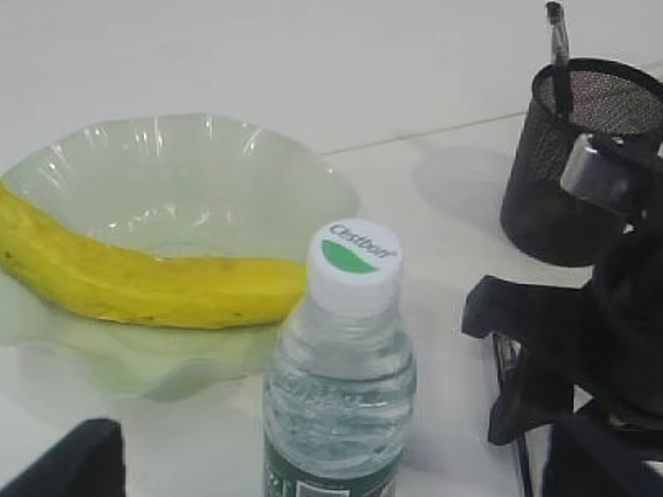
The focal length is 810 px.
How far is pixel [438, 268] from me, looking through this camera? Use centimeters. Roughly 52.0 cm.
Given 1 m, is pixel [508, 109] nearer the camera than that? Yes.
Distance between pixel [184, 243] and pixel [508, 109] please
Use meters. It comes to 0.298 m.
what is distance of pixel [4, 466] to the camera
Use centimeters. Close to 39.8 cm.
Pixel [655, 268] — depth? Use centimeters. Somewhere near 30.5 cm.
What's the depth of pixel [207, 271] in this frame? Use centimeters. 45.3 cm, roughly.
